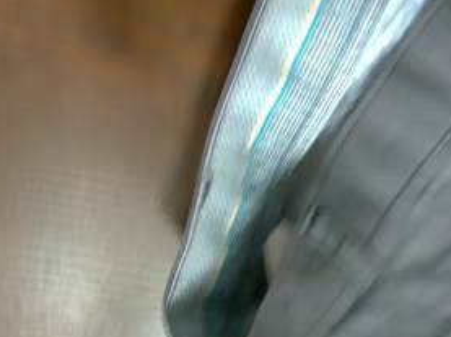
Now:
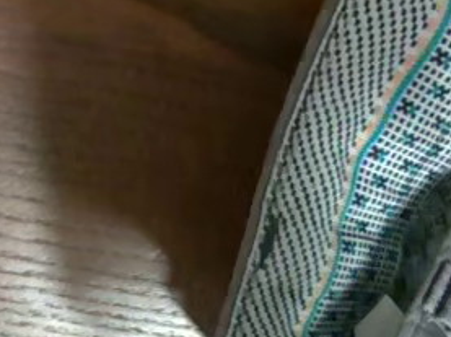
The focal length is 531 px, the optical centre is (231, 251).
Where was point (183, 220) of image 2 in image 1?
[166, 184]
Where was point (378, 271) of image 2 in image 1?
[271, 210]
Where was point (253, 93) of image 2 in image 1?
[201, 117]
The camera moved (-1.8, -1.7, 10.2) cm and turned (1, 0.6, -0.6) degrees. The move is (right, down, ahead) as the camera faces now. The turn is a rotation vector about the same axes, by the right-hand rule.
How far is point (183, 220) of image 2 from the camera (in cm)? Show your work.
Match in image 1: (166, 184)
Lens distortion: small
Corrected for the turn = (166, 184) rotated by (-1, -0.6, 0.6) degrees = (161, 193)
Disparity in y = 193 - 220 = -27 px
Pixels from centre = 193 - 251 = -58 px
Depth = (focal length · move down - pixels from centre · move ahead) / disparity = (531 · (-1.7) - (-58) · 10.2) / (-27) = (-902.7 - (-591.6)) / (-27) = -311.1 / (-27) = 11.5 cm
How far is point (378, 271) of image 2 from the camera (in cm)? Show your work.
Match in image 1: (271, 210)
Lens distortion: small
Corrected for the turn = (271, 210) rotated by (-1, -0.6, 0.6) degrees = (266, 220)
Disparity in x = 266 - 378 = -112 px
Pixels from centre = 266 - 231 = 35 px
Depth = (focal length · move right - pixels from centre · move ahead) / disparity = (531 · (-1.8) - 35 · 10.2) / (-112) = (-955.8 - 357) / (-112) = -1312.8 / (-112) = 11.7 cm
